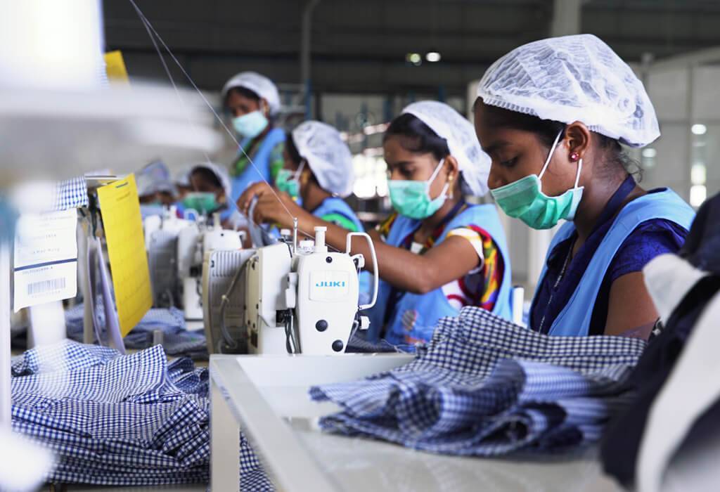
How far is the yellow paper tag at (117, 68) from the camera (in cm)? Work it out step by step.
Edge pixels: (112, 50), (118, 81)
True size ≈ 10.2 cm
Apparent size = sqrt((118 - 112)^2 + (81 - 50)^2) = 32 px
Focal length ≈ 850 px
Depth = focal length * true size / apparent size = 850 * 10.2 / 32 = 270.9 cm
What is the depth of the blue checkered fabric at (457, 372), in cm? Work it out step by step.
Edge pixels: (311, 387), (597, 442)
True size ≈ 26.7 cm
Apparent size = sqrt((597 - 311)^2 + (442 - 387)^2) = 291 px
Depth = focal length * true size / apparent size = 850 * 26.7 / 291 = 78.0 cm
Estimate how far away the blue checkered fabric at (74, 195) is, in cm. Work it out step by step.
Edge pixels: (72, 178), (72, 208)
True size ≈ 6.5 cm
Apparent size = 208 - 178 = 30 px
Depth = focal length * true size / apparent size = 850 * 6.5 / 30 = 184.2 cm
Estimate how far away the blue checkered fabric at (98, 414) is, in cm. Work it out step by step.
Edge pixels: (11, 414), (208, 414)
True size ≈ 31.7 cm
Apparent size = 208 - 11 = 197 px
Depth = focal length * true size / apparent size = 850 * 31.7 / 197 = 136.8 cm
